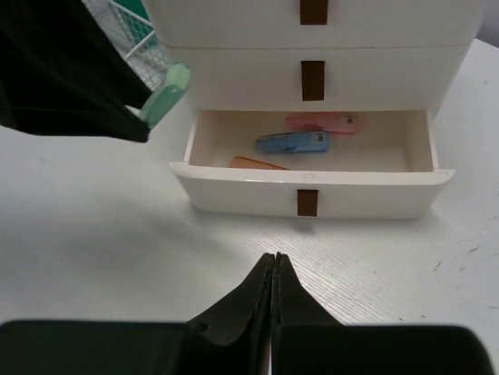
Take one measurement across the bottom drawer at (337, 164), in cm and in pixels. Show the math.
Actual size ≈ 25.1 cm
Opposite edges: (171, 164), (437, 164)
Size in pixels = 437 - 171 = 266 px
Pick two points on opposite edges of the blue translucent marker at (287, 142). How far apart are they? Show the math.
Actual size ≈ 8.4 cm
Opposite edges: (257, 144), (329, 141)
Size in pixels = sqrt((329 - 257)^2 + (144 - 141)^2) = 72 px
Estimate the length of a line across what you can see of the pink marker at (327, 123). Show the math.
Actual size ≈ 8.2 cm
Opposite edges: (288, 123), (357, 123)
Size in pixels = 357 - 288 = 69 px
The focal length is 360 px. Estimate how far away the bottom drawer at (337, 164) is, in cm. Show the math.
Distance = focal length * actual size / size in pixels = 360 * 25.1 / 266 = 34.0 cm
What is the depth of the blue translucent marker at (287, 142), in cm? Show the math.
Distance = focal length * actual size / size in pixels = 360 * 8.4 / 72 = 42.0 cm
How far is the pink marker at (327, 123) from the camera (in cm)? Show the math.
Distance = focal length * actual size / size in pixels = 360 * 8.2 / 69 = 42.8 cm
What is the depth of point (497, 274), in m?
0.359
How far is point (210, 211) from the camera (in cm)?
39.9
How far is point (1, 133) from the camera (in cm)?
45.9
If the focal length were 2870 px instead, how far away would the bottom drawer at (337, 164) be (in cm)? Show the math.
Distance = focal length * actual size / size in pixels = 2870 * 25.1 / 266 = 270.8 cm
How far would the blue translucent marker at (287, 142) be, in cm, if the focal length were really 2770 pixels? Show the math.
Distance = focal length * actual size / size in pixels = 2770 * 8.4 / 72 = 323.2 cm
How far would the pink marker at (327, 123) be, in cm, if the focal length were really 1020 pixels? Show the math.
Distance = focal length * actual size / size in pixels = 1020 * 8.2 / 69 = 121.2 cm
